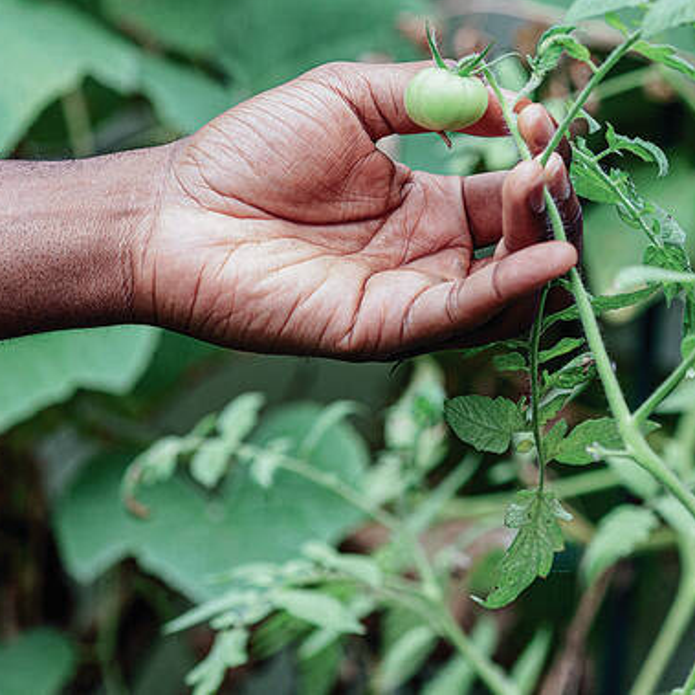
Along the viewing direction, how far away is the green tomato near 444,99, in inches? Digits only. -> 23.8
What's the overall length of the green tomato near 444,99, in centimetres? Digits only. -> 2.6
